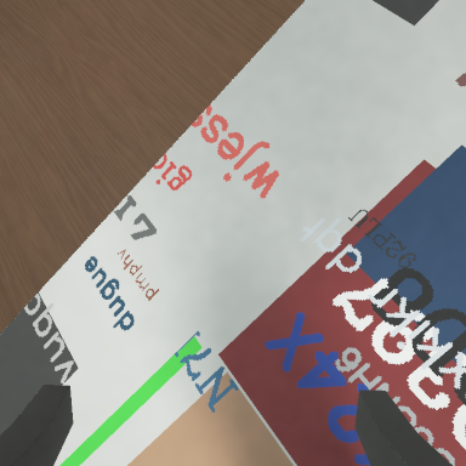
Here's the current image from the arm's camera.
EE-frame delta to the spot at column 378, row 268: 7 cm right, 2 cm up, 7 cm forward.
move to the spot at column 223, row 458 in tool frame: 0 cm right, 7 cm down, 6 cm forward.
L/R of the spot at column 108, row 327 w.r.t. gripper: Left.
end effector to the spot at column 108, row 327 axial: 11 cm.
